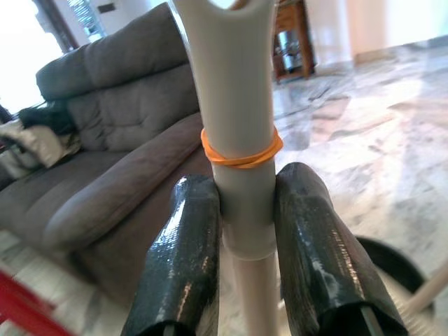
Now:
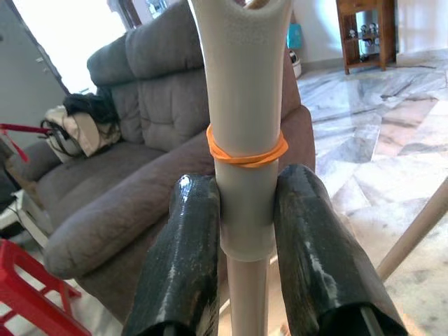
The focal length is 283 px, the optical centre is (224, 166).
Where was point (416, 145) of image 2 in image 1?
[340, 132]
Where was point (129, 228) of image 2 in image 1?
[128, 200]
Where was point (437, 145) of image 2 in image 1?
[354, 130]
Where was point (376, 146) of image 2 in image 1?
[311, 136]
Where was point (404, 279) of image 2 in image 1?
[347, 224]
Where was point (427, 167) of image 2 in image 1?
[350, 146]
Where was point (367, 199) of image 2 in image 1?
hidden
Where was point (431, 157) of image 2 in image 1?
[352, 138]
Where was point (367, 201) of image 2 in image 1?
hidden
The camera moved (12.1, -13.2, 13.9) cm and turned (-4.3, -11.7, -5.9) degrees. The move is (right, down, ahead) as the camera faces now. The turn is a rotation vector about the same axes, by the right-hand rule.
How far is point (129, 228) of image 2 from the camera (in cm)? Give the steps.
Match in image 1: (128, 200)
Lens distortion: small
Without the rotation = (128, 200) rotated by (4.3, 11.7, 5.9) degrees = (188, 171)
Shift in x = 188 − 129 = 59 px
Pixels from centre = 188 − 224 = -36 px
Depth = (focal length × move right − pixels from centre × move ahead) / shift = (283 × 12.1 − (-36) × 13.9) / 59 = (3424.3 − (-500.4)) / 59 = 3924.7 / 59 = 66.5 cm
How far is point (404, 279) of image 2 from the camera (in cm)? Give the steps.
Match in image 1: (347, 224)
Lens distortion: small
Without the rotation = (347, 224) rotated by (4.3, 11.7, 5.9) degrees = (414, 224)
Shift in y = 224 − 279 = -55 px
Pixels from centre = 224 − 166 = 58 px
Depth = (focal length × move down − pixels from centre × move ahead) / shift = (283 × (-13.2) − 58 × 13.9) / (-55) = (-3735.6 − 806.2) / (-55) = -4541.8 / (-55) = 82.6 cm
